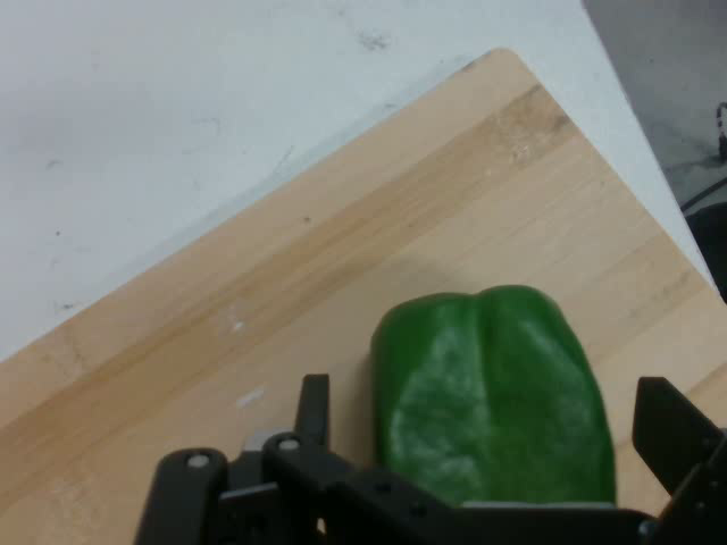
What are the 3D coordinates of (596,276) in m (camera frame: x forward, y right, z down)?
(0.255, 0.086, 0.002)

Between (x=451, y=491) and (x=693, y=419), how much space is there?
0.202 feet

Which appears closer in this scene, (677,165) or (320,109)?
(320,109)

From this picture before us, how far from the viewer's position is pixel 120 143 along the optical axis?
26.9 centimetres

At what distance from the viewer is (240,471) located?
0.13 m

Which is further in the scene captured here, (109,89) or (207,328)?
(109,89)

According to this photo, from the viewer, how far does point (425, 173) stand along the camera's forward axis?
265 millimetres

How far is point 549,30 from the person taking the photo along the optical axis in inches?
11.45

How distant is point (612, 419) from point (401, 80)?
15.3cm

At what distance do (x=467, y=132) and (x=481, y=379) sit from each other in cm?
11.9

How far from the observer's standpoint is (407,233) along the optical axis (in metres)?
0.26

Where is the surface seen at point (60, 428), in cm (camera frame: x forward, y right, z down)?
(23.6, -10.3, 5.4)

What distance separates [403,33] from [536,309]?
146mm

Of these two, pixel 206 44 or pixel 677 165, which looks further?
pixel 677 165

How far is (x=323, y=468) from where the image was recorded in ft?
0.40

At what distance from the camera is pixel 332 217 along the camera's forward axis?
26.0cm

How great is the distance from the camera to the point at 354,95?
278 millimetres

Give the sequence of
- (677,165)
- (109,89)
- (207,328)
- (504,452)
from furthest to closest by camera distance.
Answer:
(677,165)
(109,89)
(207,328)
(504,452)

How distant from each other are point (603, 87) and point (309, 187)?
0.13 m

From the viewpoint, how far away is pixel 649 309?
0.25 meters

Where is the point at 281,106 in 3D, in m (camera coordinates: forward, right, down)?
(0.276, -0.033, -0.066)

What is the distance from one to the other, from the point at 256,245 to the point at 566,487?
0.14 metres

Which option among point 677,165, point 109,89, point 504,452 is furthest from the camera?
point 677,165
